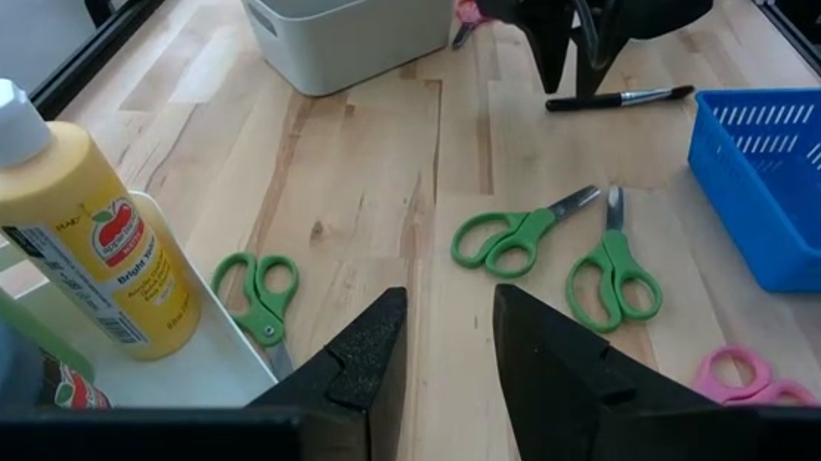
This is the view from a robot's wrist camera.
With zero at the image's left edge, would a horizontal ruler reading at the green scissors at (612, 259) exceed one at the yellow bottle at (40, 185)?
yes
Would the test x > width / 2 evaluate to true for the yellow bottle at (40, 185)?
no
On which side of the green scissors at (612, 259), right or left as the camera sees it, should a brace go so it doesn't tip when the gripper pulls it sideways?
left
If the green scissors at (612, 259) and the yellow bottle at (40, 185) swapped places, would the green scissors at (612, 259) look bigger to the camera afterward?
yes
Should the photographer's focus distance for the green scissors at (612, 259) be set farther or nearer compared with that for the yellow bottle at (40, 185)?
farther
